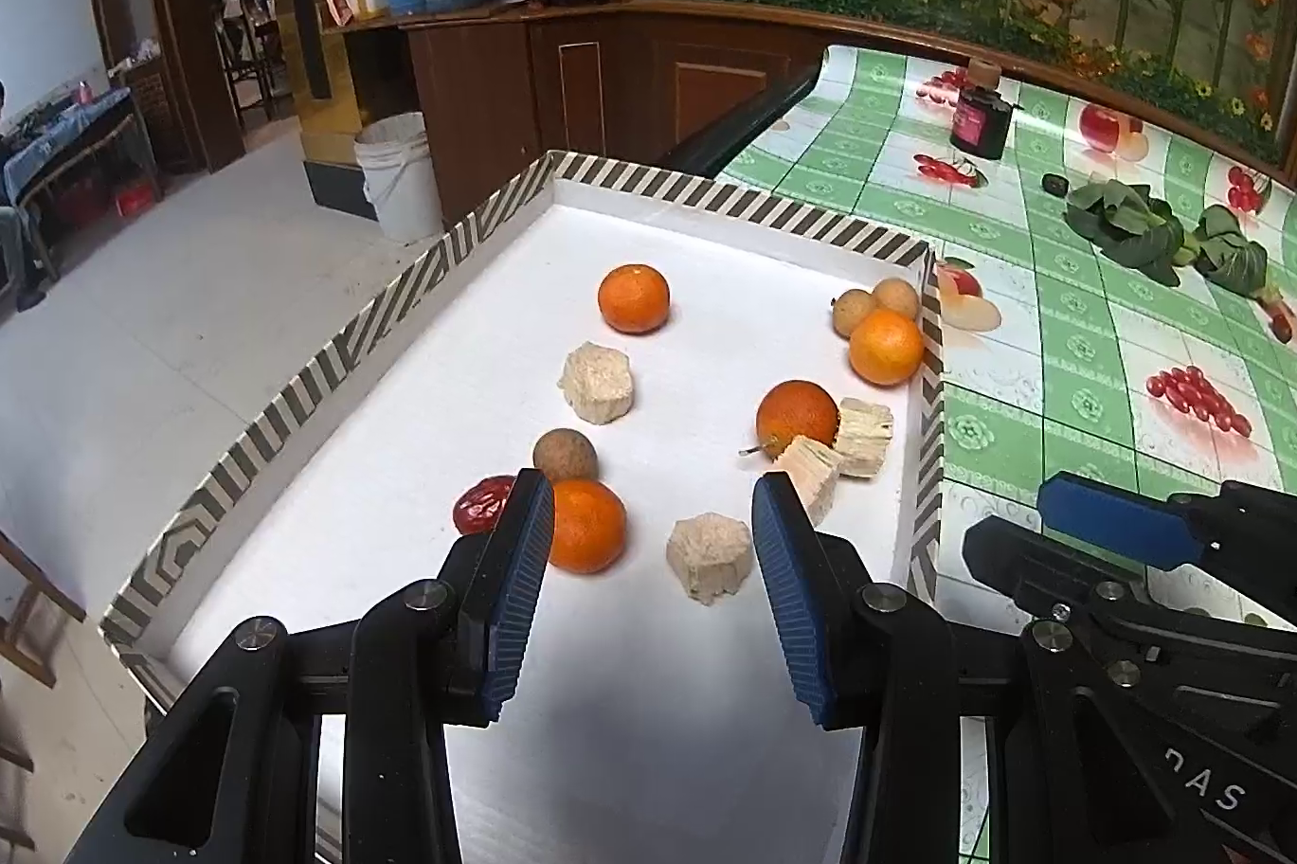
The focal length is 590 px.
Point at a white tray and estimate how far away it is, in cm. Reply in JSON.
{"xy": [655, 801], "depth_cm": 12.7}
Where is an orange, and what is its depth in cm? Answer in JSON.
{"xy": [586, 510], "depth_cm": 17.4}
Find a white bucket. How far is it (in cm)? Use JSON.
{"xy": [391, 151], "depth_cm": 163.8}
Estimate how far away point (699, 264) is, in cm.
31.2
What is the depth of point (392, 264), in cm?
172.8
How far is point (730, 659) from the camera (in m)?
0.161
